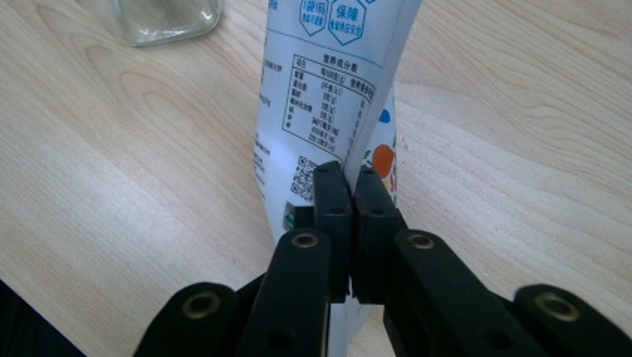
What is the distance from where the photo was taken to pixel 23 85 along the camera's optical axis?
0.679ft

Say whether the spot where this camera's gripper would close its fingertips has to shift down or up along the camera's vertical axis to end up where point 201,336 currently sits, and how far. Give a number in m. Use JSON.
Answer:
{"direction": "down", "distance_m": 0.018}

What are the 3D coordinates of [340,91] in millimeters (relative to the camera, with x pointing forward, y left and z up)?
(107, -8, 29)

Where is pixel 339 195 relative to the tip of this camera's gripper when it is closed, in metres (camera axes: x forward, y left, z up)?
(-0.023, 0.002, 0.002)

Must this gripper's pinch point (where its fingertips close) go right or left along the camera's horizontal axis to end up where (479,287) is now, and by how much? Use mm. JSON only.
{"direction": "right", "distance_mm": 21}

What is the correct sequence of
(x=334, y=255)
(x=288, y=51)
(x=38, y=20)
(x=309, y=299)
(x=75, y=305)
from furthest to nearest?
(x=38, y=20) > (x=75, y=305) > (x=288, y=51) > (x=334, y=255) > (x=309, y=299)

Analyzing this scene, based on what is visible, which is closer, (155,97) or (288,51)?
(288,51)

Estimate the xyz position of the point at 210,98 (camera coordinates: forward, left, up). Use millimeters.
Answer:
(206, 67, 51)

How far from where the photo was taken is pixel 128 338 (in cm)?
18.6

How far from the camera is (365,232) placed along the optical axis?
79mm

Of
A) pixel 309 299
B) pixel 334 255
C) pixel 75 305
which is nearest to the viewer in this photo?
pixel 309 299

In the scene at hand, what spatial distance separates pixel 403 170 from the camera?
201mm

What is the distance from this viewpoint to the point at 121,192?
0.648 ft

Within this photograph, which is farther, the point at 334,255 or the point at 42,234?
the point at 42,234

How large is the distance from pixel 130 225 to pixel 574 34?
0.311 meters

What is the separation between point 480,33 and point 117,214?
0.853ft

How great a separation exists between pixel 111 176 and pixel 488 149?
0.236 meters

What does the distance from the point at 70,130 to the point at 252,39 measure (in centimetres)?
12.9

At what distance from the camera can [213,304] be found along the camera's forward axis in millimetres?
57

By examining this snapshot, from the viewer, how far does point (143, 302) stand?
189mm

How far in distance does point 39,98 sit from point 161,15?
0.094 meters

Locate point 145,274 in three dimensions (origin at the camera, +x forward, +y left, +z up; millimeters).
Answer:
(191, 101, -57)

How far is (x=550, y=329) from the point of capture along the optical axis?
5.1 cm

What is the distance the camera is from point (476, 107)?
0.207 meters

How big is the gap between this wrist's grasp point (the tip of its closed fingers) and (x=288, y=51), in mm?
58

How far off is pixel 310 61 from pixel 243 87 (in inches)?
4.13

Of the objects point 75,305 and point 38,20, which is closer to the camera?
point 75,305
